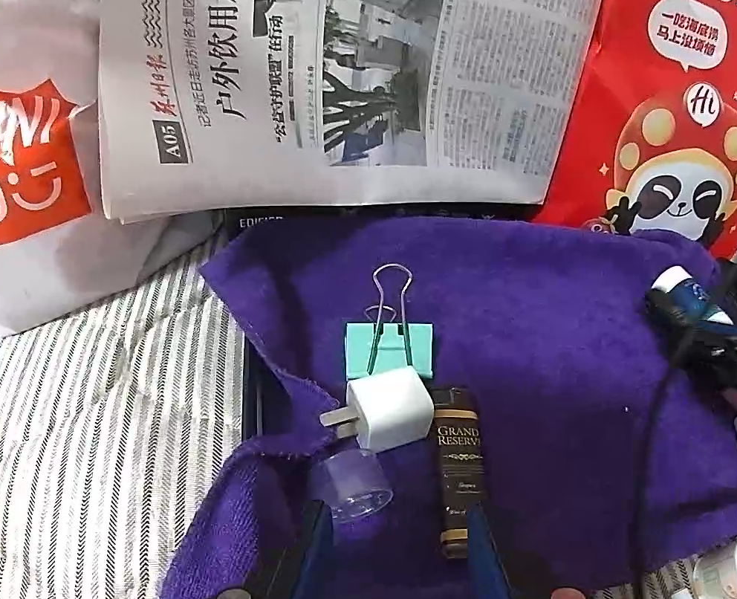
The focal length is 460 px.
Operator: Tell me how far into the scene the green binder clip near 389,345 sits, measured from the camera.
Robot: 0.213 meters
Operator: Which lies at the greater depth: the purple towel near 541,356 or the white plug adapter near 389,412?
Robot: the purple towel
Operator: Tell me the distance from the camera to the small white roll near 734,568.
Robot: 0.121 meters
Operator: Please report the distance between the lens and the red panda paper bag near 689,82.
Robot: 0.232 meters
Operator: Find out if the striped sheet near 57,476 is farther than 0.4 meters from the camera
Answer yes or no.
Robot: no
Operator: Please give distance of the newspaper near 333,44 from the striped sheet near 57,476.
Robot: 0.248 meters
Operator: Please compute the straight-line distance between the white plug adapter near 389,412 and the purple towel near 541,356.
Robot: 0.110 meters
